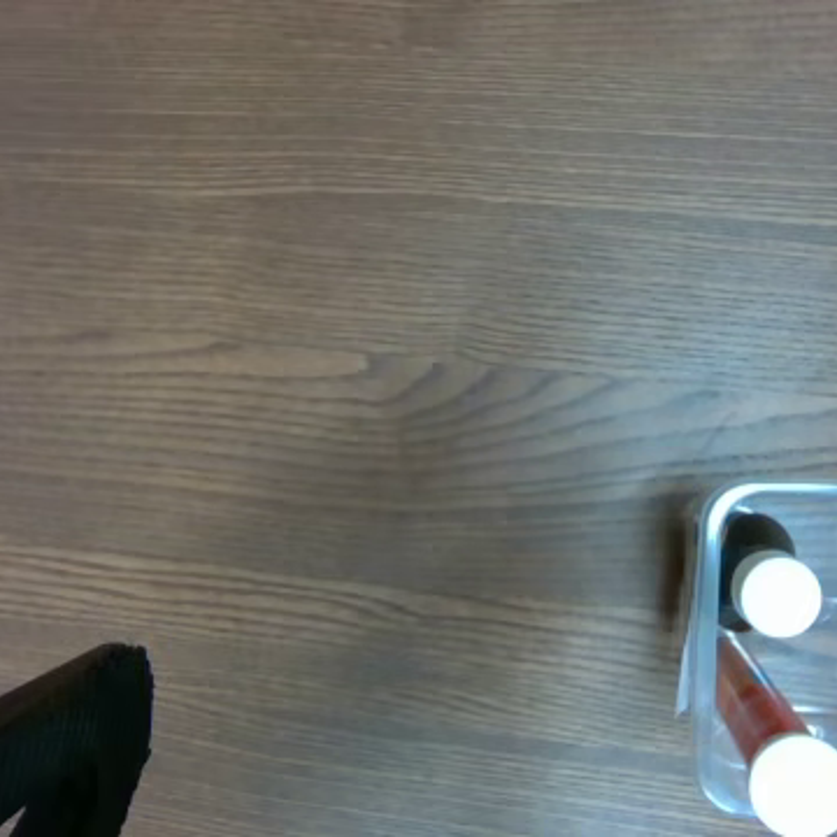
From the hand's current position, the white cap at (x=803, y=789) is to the right.
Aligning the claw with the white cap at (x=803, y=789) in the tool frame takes 98 millimeters to the right and 148 millimeters down.
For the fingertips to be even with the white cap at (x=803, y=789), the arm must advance 100 millimeters.
